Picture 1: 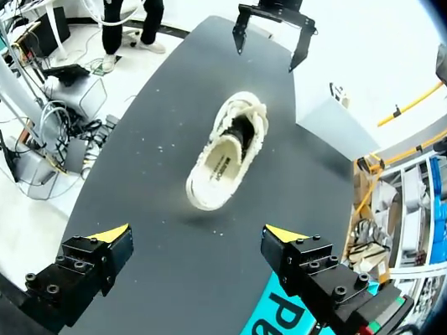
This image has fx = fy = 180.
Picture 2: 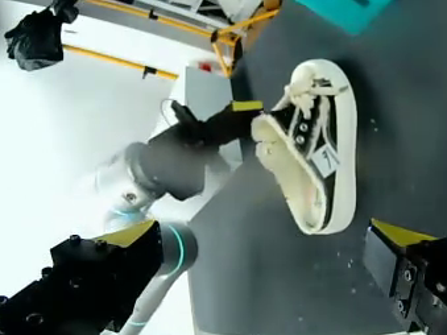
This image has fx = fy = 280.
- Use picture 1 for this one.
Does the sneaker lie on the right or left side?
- Left
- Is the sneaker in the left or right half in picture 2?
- Right
